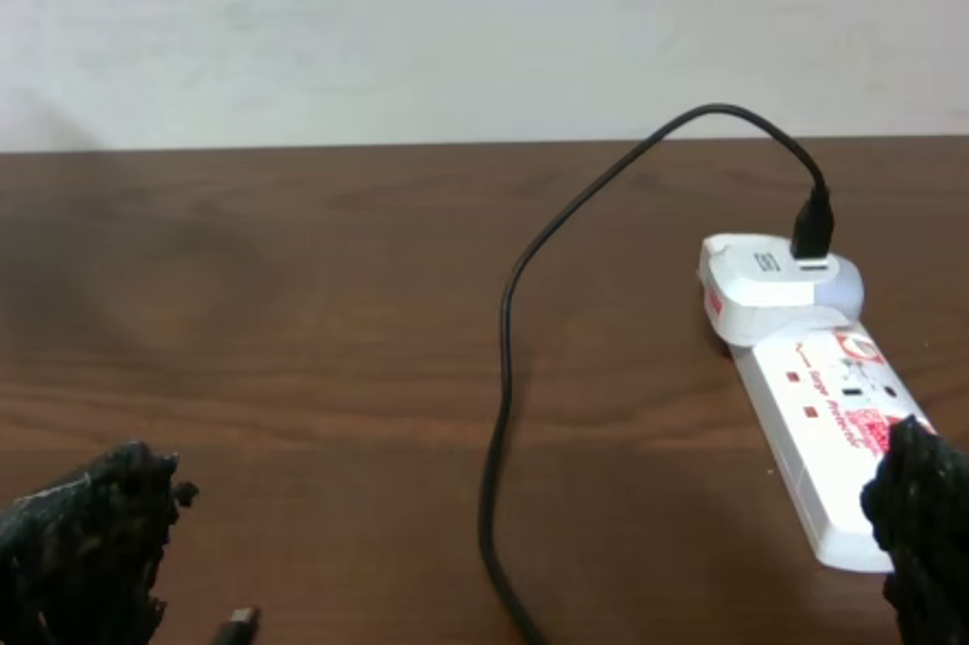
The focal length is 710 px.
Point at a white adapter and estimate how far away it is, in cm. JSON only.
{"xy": [830, 396], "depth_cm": 29.9}
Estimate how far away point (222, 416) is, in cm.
34.6
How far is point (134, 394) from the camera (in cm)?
36.4
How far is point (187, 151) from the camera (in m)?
0.620
